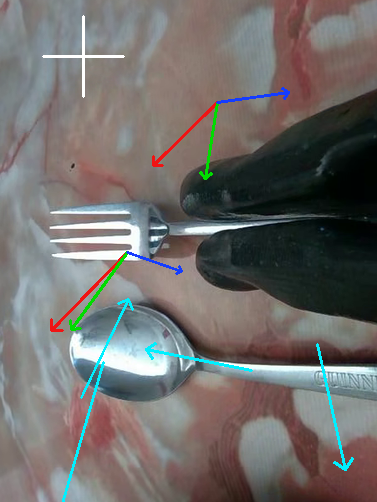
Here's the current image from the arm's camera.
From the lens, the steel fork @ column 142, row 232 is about 13.4 cm away.
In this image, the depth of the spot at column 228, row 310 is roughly 12.4 cm.
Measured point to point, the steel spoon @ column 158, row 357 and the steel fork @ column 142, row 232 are 4.8 cm apart.
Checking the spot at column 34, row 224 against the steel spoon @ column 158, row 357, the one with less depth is the steel spoon @ column 158, row 357.
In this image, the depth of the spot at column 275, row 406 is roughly 11.5 cm.
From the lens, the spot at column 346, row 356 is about 9.9 cm away.
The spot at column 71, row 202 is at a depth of 18.4 cm.
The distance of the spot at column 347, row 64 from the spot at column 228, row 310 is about 8.7 cm.
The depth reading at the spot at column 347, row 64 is 9.7 cm.
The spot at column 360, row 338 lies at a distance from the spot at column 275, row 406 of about 3.9 cm.
